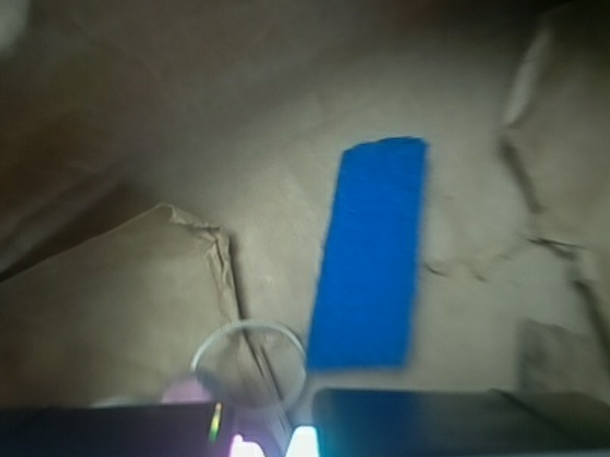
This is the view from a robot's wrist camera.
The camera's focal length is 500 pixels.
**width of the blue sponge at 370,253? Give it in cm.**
2.9 cm.

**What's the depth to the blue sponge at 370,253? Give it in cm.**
15.9 cm.

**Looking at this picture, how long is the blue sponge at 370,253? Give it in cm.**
7.5 cm.

